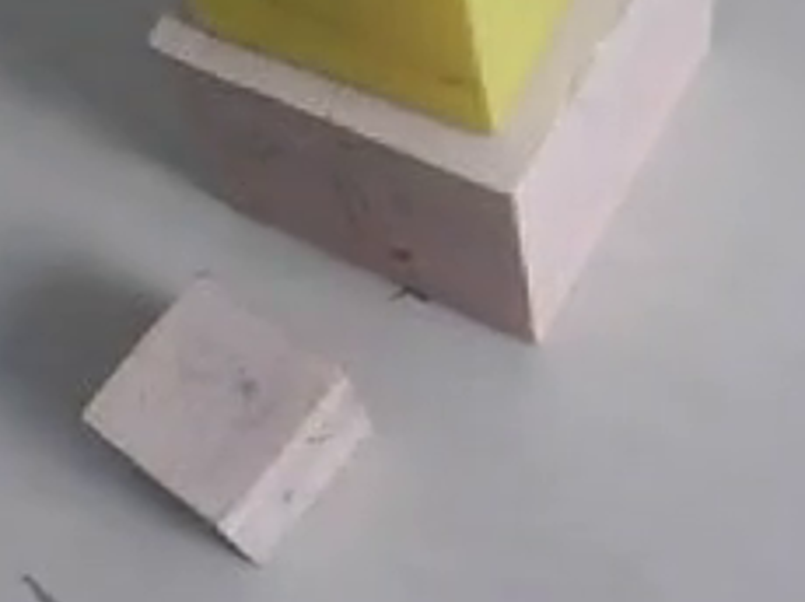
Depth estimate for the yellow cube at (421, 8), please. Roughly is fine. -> Depth: 27 cm.
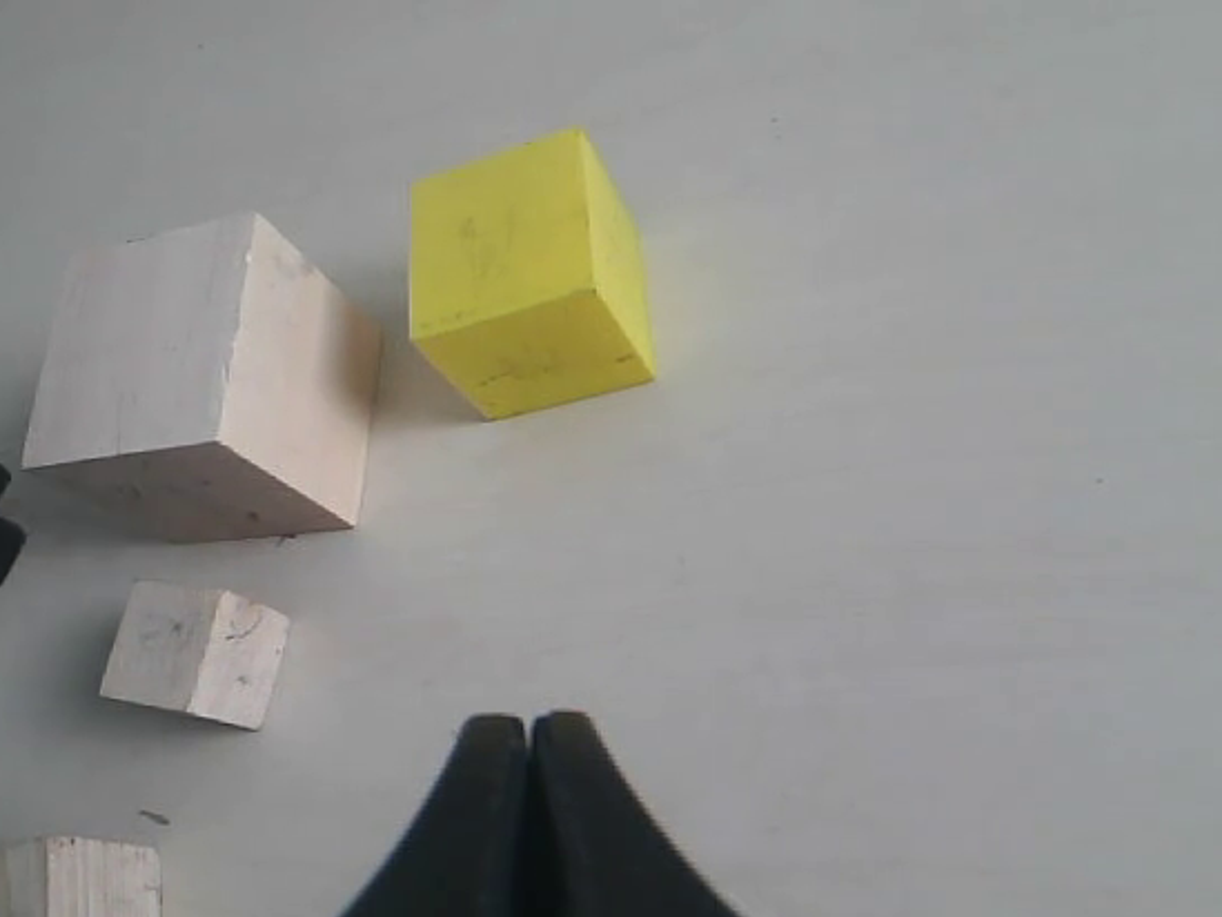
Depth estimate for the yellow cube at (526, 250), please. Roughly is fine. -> Depth: 33 cm.
